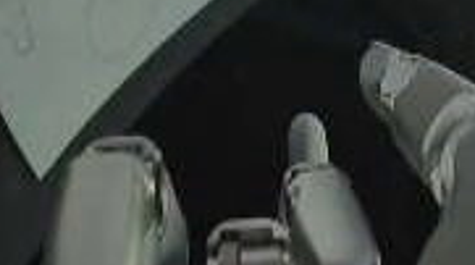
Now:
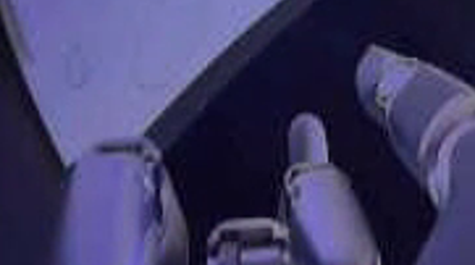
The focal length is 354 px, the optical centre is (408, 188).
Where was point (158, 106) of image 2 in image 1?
[117, 78]
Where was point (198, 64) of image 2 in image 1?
[158, 33]
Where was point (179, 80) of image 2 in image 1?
[138, 49]
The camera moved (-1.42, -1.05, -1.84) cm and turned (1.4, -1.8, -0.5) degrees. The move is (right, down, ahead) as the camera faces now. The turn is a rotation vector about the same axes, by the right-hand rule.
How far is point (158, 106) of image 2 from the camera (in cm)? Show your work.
Same point in image 1: (117, 78)
Lens distortion: too large to triangulate
Depth: about 21.4 cm
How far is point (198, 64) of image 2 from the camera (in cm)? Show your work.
Same point in image 1: (158, 33)
Lens distortion: too large to triangulate
Depth: about 24.0 cm
